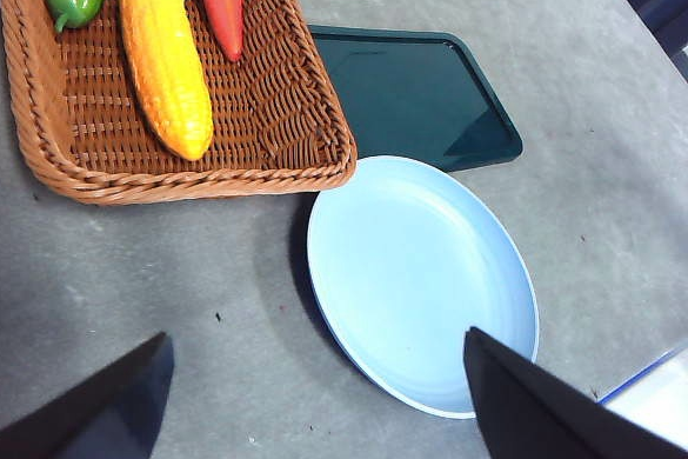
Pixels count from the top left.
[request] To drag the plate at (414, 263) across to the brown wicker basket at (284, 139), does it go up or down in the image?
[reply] Up
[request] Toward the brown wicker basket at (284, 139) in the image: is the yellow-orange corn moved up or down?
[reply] Down
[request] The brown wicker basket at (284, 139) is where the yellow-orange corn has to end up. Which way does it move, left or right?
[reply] Right
